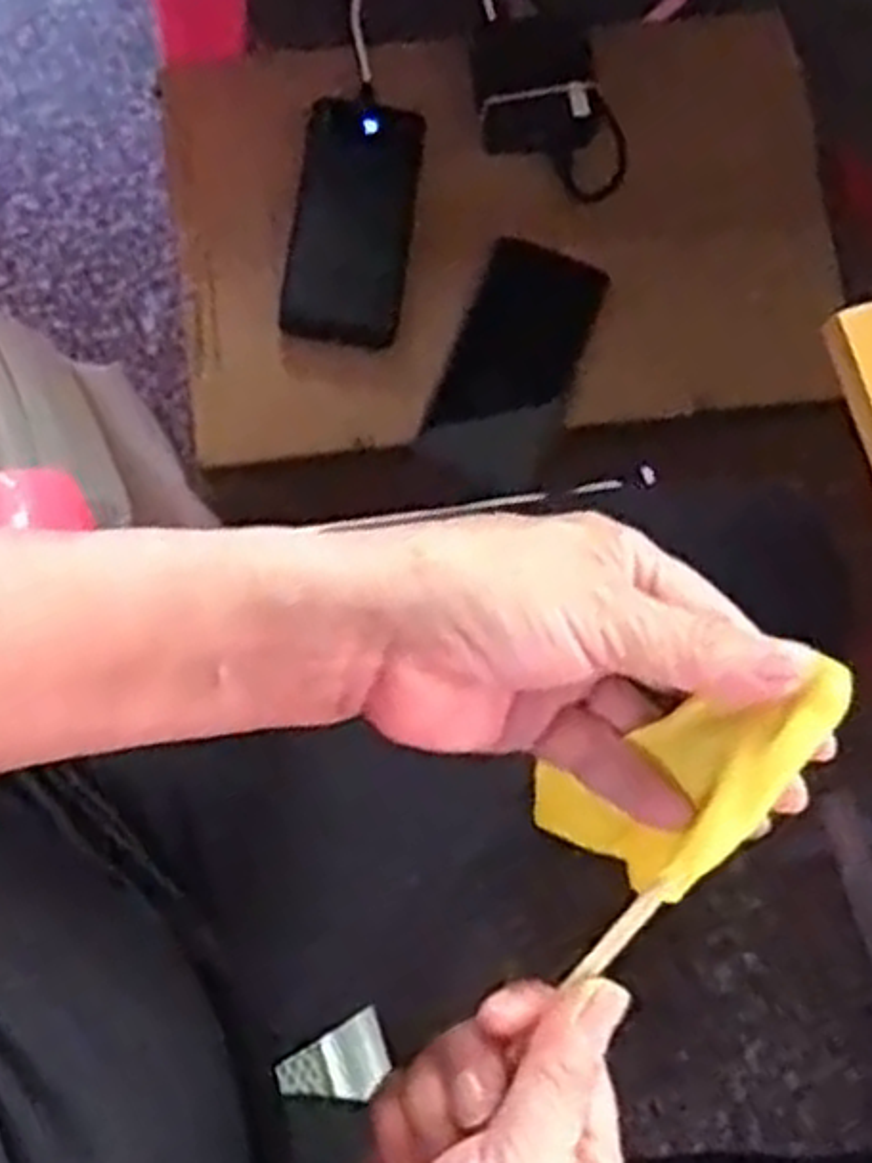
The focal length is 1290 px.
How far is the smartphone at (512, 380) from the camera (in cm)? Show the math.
Opposite edges: (564, 254), (469, 490)
Actual span across the view ≈ 15.6 cm
Span in the image = √((564 − 469)² + (490 − 254)²) = 254 px
Depth = focal length × actual span ÷ span in the image = 1290 × 15.6 ÷ 254 = 79.2 cm
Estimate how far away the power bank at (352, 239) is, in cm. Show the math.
Opposite edges: (373, 101), (333, 344)
Actual span across the view ≈ 15.2 cm
Span in the image = √((373 − 333)² + (344 − 101)²) = 246 px
Depth = focal length × actual span ÷ span in the image = 1290 × 15.2 ÷ 246 = 79.7 cm
